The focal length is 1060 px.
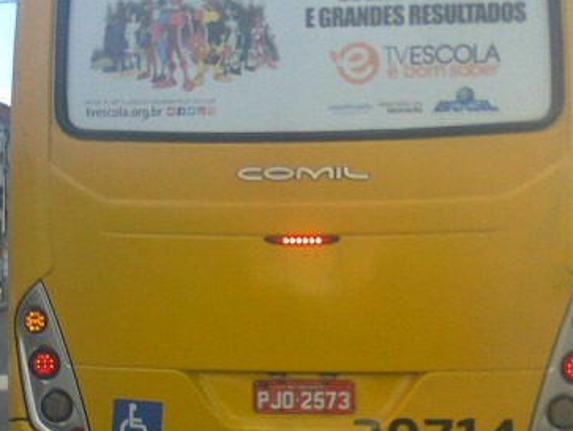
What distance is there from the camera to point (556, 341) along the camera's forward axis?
169 inches

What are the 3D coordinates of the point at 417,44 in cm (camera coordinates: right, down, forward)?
(55, -71, 446)

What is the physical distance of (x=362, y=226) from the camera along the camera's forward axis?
433cm

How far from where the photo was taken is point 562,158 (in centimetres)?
435

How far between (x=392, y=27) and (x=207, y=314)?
1.43 metres

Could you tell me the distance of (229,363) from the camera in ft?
14.4

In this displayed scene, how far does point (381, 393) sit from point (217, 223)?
3.20 feet

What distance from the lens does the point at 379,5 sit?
4505 mm

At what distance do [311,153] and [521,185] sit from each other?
34.0 inches

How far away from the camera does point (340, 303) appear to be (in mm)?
4338

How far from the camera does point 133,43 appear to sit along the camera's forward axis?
4.60m

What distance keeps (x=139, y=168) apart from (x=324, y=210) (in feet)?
2.65

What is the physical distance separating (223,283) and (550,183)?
140cm

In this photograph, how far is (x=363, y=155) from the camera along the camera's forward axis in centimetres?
436

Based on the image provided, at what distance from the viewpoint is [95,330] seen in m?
4.46

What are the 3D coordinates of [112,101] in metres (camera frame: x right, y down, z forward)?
(-0.75, -0.49, 4.55)

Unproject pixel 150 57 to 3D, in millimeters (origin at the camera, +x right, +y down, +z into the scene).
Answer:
(-584, -679, 4562)

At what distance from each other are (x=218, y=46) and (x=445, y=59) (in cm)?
96
